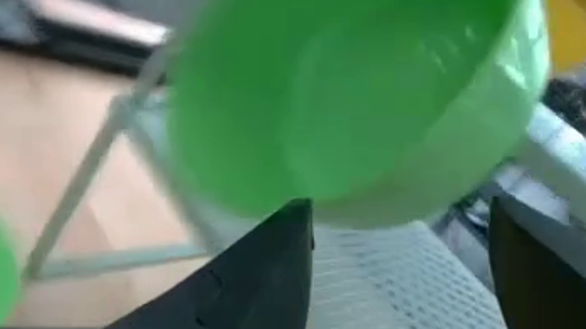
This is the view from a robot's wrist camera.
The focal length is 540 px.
Which horizontal and vertical shift centers the end effector on the green bowl located at 361,66? A rough figure will do.
Left by 5 millimeters; up by 7 millimeters
Estimate how far from the lens the green bowl located at 361,66 is.
Options: 190 millimeters | 362 millimeters
190 millimeters
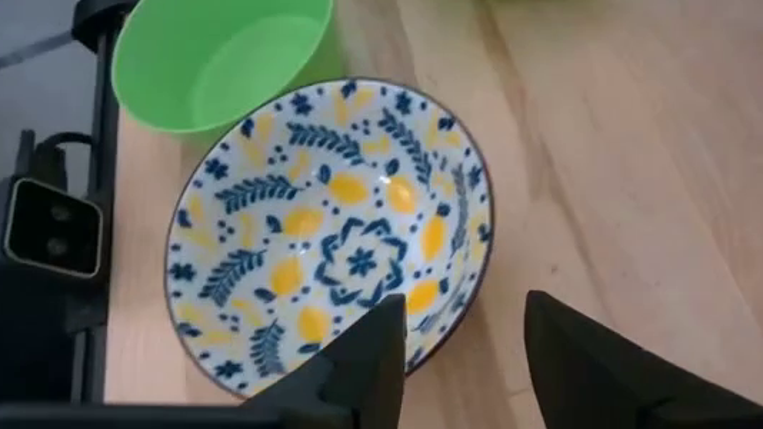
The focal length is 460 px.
Which horizontal and vertical shift centers the end effector on the green bowl located at 229,40?
Options: left by 123 millimeters; down by 65 millimeters | left by 123 millimeters; up by 65 millimeters | right by 123 millimeters; down by 65 millimeters | right by 123 millimeters; up by 65 millimeters
left by 123 millimeters; up by 65 millimeters
Estimate how far from the lens the green bowl located at 229,40 is.
Options: 273 millimeters | 772 millimeters | 546 millimeters | 386 millimeters
273 millimeters
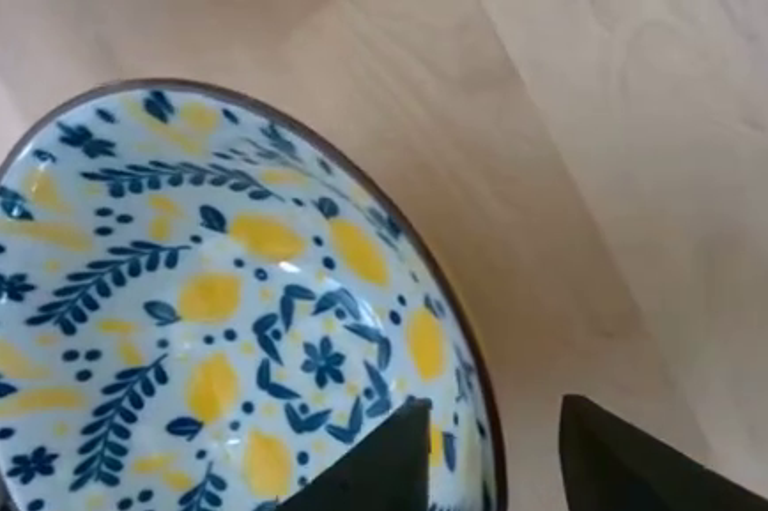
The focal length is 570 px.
Which horizontal and vertical shift centers the end effector on the bowl located at 216,315?
Options: left by 66 millimeters; up by 6 millimeters | right by 66 millimeters; up by 6 millimeters
left by 66 millimeters; up by 6 millimeters
Estimate how far from the lens the bowl located at 216,315 is.
Options: 80 millimeters | 459 millimeters | 257 millimeters | 144 millimeters
144 millimeters
